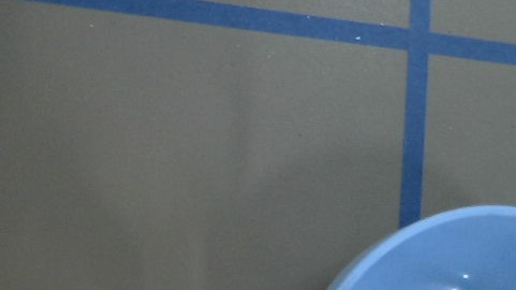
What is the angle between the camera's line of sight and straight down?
12°
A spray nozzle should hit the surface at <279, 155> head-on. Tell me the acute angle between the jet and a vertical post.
0°
